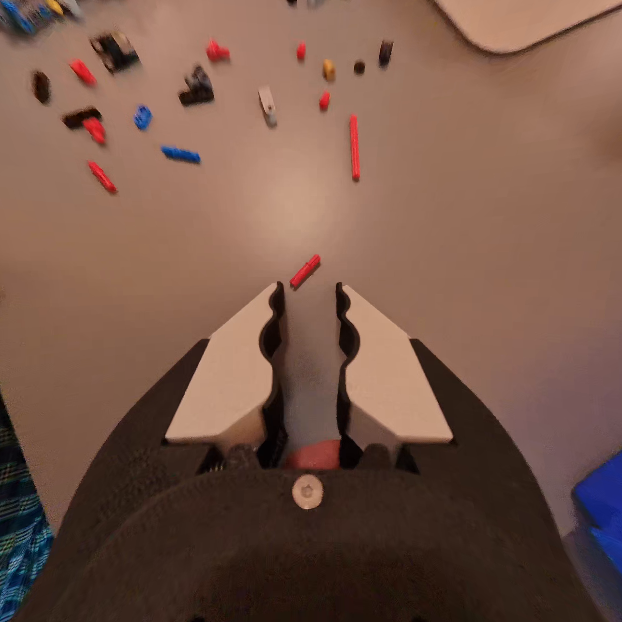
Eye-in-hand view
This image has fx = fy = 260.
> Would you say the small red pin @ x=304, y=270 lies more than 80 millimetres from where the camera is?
yes
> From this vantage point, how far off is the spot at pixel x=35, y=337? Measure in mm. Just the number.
149
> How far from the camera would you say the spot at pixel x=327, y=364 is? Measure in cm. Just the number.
14.8
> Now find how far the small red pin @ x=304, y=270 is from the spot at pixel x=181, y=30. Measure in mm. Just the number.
212
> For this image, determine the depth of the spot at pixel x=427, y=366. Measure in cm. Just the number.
8.2
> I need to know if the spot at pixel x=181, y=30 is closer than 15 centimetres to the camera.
no
